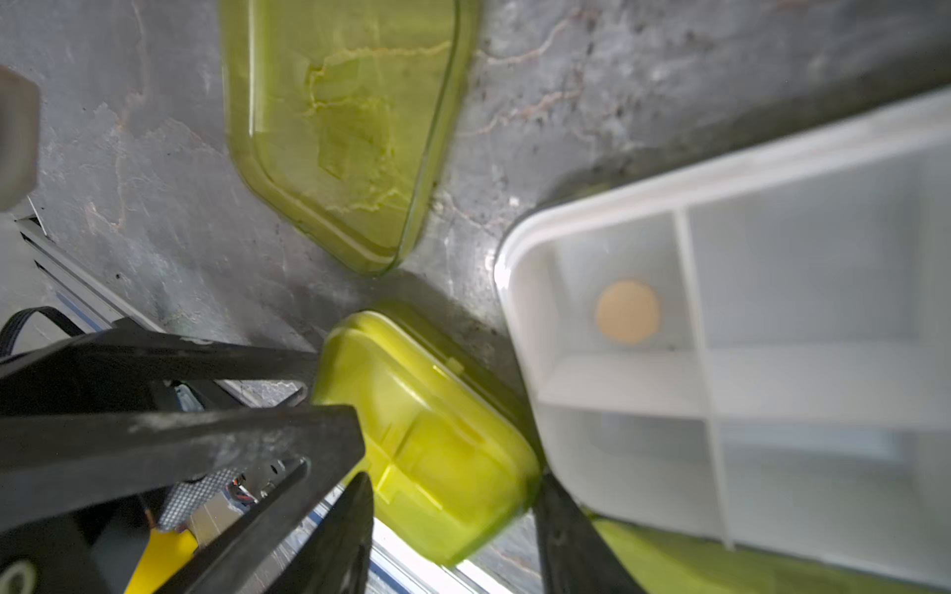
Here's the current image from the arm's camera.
How far would the fingers have to move in a straight line to touch the pillbox located at [427, 427]?
a) 2 centimeters
b) 1 centimeter
a
Does the end effector need a leftward or rightward shift to align with the flat translucent yellow-green lid located at [340, 129]?
a) left
b) right
a
What's the depth to the round pale-orange pill located at [628, 311]?
a) 10 centimeters
b) 7 centimeters
b
What lateral offset separates the round pale-orange pill located at [628, 311] from the gripper's fingertips?
a) left: 4 centimeters
b) right: 4 centimeters
b
In the wrist view, how should the gripper be shifted to sit in line with the open white four-cell tray located at [721, 360]?
a) left: 5 centimeters; down: 5 centimeters
b) right: 5 centimeters; down: 5 centimeters
c) right: 5 centimeters; up: 5 centimeters
d) left: 5 centimeters; up: 5 centimeters
c
